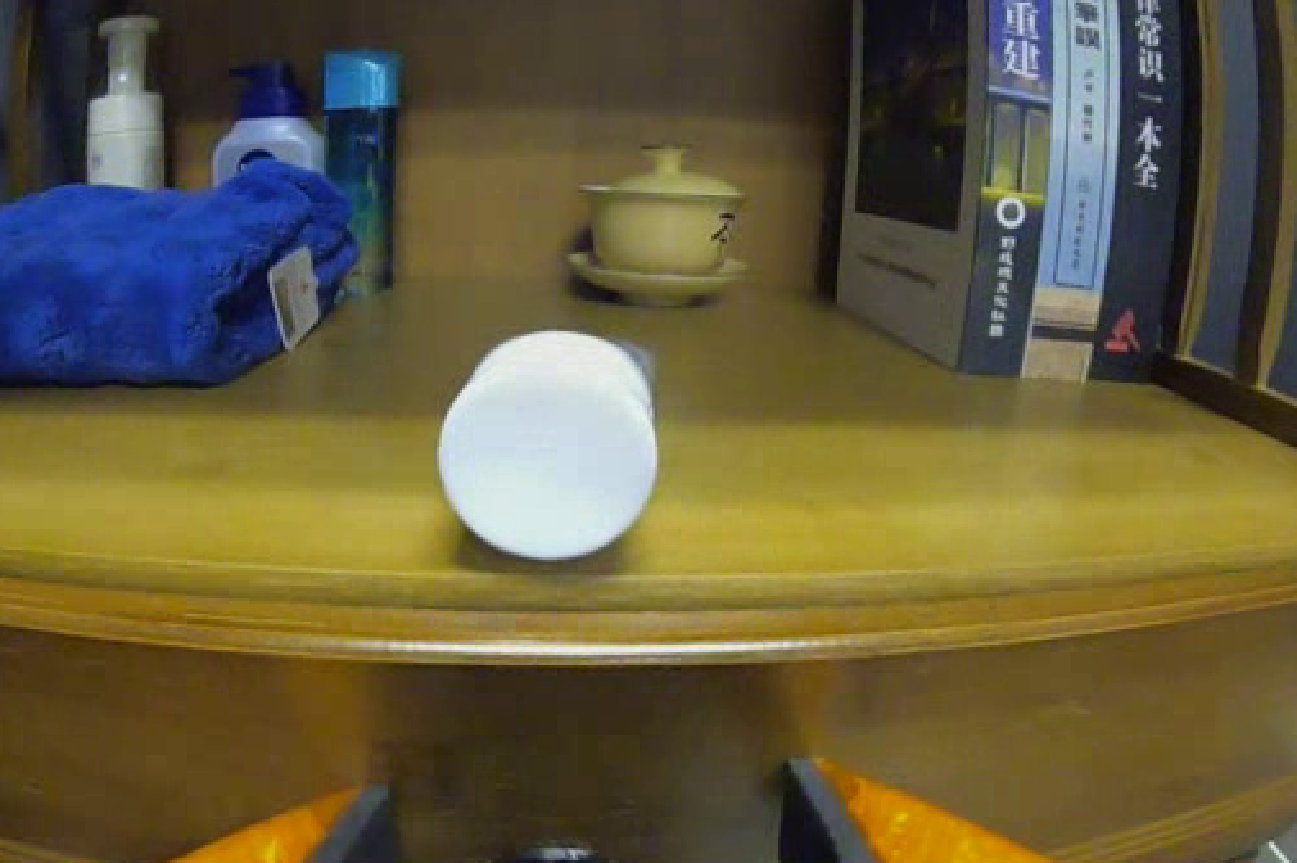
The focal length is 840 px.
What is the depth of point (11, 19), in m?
0.281
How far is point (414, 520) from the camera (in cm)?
15.7
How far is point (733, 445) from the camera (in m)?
0.206
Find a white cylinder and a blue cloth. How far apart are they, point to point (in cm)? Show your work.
White cylinder: pixel (550, 422), depth ≈ 13.8 cm
Blue cloth: pixel (83, 288), depth ≈ 22.0 cm
Offset across the image ≈ 15.6 cm
Depth offset = 22.0 − 13.8 = 8.2 cm
Straight-line distance = √(offset across the image² + depth offset²) = √(15.6² + 8.2²) = 17.6 cm
